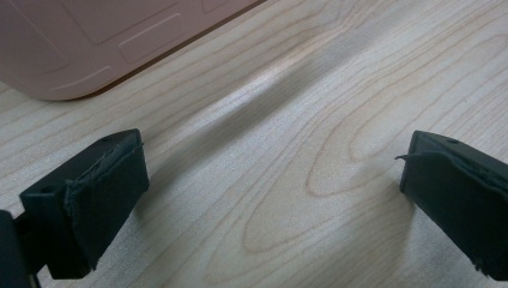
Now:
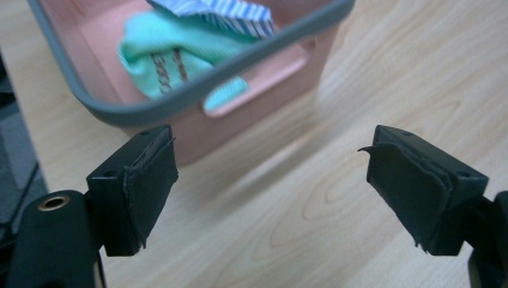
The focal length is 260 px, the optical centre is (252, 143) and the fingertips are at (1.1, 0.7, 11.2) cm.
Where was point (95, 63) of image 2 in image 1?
out of view
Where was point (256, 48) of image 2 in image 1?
out of view
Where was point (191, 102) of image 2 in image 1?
out of view
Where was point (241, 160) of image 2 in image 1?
[189, 89]
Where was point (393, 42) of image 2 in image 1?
out of view
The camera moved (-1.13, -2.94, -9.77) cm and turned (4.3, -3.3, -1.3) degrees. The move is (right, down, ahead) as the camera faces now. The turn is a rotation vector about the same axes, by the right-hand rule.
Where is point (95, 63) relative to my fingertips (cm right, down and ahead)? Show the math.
In image 1: out of view, so can't triangulate
Depth ≈ 24.9 cm
Right of the camera ≈ -15.2 cm
Down from the camera ≈ -7.8 cm
From the fingertips = (right, down, depth) - fingertips = (-15.2, -7.8, 24.9) - (1.1, 0.7, 11.2) = (-16.3, -8.5, 13.7) cm
Between the fingers? no
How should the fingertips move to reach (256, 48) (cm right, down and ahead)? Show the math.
In image 1: out of view, so can't triangulate
Depth ≈ 14.5 cm
Right of the camera = (x - centre x) * depth / focal length = (256 - 252) * 14.5 / 260 = 0.2 cm
Down from the camera = (y - centre y) * depth / focal length = (48 - 143) * 14.5 / 260 = -5.3 cm
From the fingertips = (right, down, depth) - fingertips = (0.2, -5.3, 14.5) - (1.1, 0.7, 11.2) = (-0.9, -6.0, 3.3) cm
Between the fingers? no
